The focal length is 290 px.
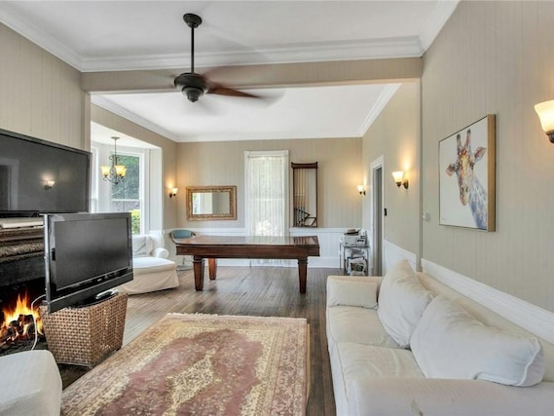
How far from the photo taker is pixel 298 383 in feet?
6.88

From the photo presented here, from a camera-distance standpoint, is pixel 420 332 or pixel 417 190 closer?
pixel 420 332

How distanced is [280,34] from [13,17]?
7.48 feet

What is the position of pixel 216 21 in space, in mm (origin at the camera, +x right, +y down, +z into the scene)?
(-528, -1636, 2561)

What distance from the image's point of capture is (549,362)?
1178 mm

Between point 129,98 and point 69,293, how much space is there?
309 centimetres

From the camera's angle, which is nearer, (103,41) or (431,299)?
(431,299)

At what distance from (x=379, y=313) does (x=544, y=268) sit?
1.17 metres

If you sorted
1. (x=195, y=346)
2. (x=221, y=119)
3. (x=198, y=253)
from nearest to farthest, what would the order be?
(x=195, y=346), (x=198, y=253), (x=221, y=119)

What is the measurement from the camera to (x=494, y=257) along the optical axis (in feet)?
5.70

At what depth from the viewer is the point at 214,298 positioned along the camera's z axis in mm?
4167

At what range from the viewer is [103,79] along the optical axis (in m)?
3.32

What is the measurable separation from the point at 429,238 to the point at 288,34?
235 cm

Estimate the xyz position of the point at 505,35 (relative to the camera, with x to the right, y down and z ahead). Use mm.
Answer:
(1282, -964, 1603)

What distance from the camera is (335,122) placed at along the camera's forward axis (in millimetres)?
5451

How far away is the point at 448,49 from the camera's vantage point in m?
2.32

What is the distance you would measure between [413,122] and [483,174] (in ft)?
4.94

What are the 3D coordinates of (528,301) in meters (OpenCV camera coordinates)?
(1.28, 0.47, 1.45)

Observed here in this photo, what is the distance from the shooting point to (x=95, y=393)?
202 centimetres

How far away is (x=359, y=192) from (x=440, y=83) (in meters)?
3.72

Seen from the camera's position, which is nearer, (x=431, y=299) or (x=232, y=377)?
(x=431, y=299)

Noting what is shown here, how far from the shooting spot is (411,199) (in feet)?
10.5

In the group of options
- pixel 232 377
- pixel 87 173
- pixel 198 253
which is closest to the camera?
pixel 232 377
